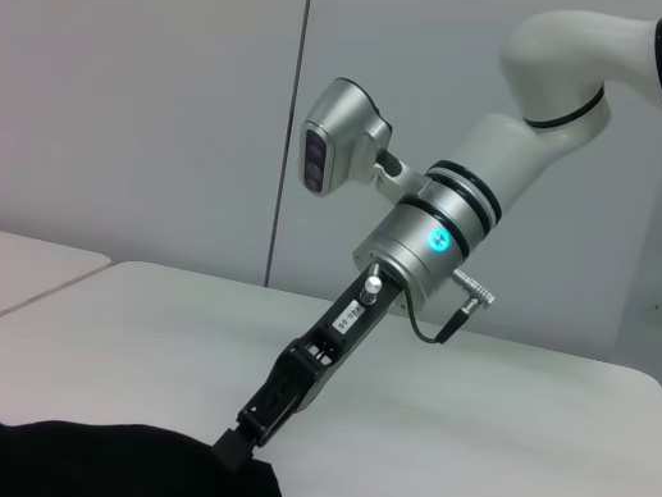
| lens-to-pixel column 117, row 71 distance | 84.8 cm |
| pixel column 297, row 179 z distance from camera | 85.2 cm |
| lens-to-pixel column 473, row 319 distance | 84.5 cm |
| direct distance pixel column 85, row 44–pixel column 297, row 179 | 26.8 cm |
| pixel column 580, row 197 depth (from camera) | 80.8 cm |
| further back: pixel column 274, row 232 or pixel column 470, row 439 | pixel column 274, row 232 |
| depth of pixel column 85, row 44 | 84.5 cm |
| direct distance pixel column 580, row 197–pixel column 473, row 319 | 16.9 cm |
